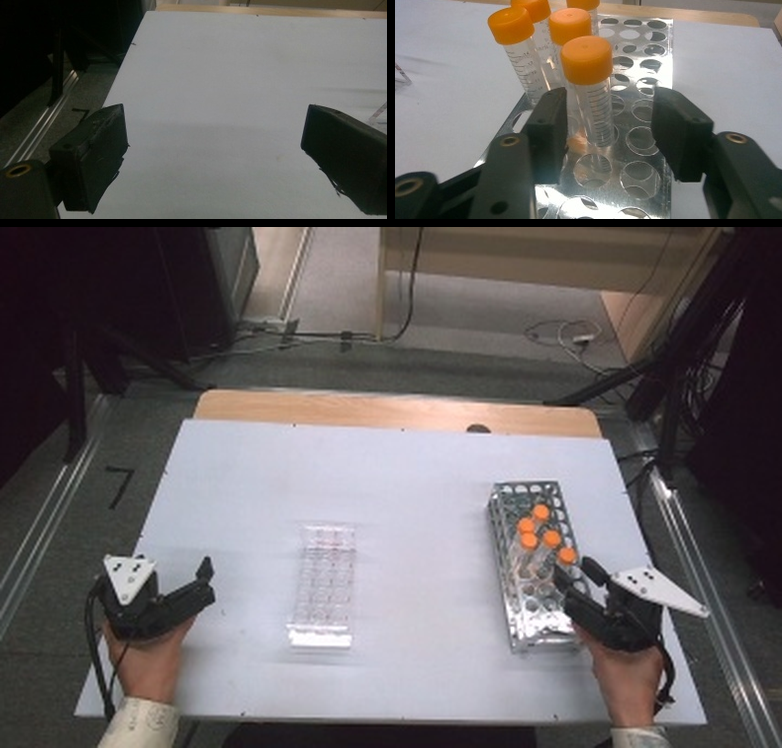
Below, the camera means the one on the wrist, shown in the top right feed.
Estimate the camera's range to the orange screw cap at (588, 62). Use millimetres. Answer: I'd say 83 mm.
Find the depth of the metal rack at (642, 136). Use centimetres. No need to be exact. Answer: It's roughly 12 cm from the lens.
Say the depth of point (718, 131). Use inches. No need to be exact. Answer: I'd estimate 8 in.
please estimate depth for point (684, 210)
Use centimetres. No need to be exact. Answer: Approximately 16 cm.
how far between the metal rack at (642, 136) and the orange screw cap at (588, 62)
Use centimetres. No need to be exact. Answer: I get 6 cm.
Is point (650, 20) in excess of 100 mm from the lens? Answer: yep
